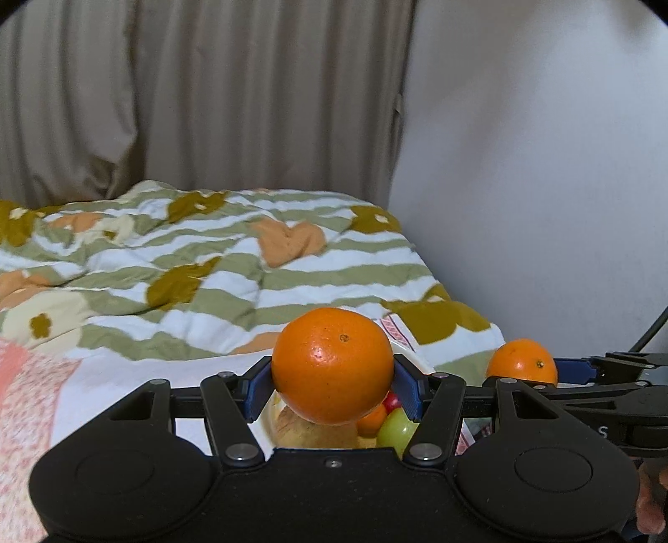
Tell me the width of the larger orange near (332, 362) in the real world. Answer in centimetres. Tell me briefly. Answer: Close to 5.2 centimeters.
